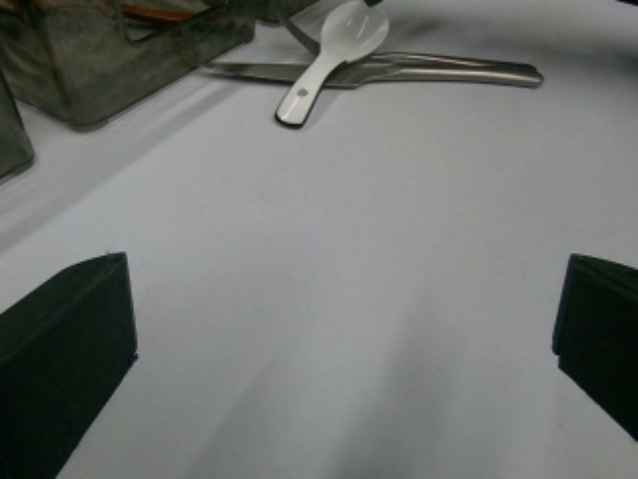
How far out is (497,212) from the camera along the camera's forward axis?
21.0 centimetres

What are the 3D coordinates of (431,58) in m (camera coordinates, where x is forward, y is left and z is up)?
(0.297, -0.077, 0.123)

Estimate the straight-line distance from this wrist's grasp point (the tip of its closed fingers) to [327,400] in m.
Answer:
0.050

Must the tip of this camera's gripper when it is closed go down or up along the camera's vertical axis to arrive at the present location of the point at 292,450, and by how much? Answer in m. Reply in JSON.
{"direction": "down", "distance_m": 0.054}

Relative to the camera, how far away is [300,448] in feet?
0.418

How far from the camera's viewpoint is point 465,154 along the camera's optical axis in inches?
9.38

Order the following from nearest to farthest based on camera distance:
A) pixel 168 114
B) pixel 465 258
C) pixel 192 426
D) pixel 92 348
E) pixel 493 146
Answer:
pixel 92 348 < pixel 192 426 < pixel 465 258 < pixel 168 114 < pixel 493 146

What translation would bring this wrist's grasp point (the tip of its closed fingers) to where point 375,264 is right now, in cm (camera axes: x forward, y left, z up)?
(6.4, -1.7, -0.3)

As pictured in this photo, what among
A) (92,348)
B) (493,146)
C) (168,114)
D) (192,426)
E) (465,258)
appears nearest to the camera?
(92,348)

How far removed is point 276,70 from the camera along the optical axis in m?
0.259

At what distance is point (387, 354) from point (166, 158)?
0.134m

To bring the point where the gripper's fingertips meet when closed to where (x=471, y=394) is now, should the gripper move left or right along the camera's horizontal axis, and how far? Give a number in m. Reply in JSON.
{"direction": "right", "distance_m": 0.045}

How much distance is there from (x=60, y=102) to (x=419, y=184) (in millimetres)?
175

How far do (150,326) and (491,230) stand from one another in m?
0.151

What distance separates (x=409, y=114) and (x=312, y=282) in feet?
0.457

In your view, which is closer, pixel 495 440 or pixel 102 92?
pixel 495 440

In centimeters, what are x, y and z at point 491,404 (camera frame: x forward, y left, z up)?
(14.5, -5.7, -5.5)

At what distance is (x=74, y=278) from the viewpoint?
70 millimetres

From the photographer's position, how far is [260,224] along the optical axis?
0.183m

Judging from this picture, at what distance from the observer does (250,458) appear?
0.405 feet

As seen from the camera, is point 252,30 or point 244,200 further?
point 252,30

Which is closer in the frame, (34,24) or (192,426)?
(192,426)

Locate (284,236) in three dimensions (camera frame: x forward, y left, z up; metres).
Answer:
(0.181, 0.015, 0.001)

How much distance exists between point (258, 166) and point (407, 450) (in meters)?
0.137

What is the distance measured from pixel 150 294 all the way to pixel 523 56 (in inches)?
12.77

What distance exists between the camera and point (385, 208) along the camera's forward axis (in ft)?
0.659

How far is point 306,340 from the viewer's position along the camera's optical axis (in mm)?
151
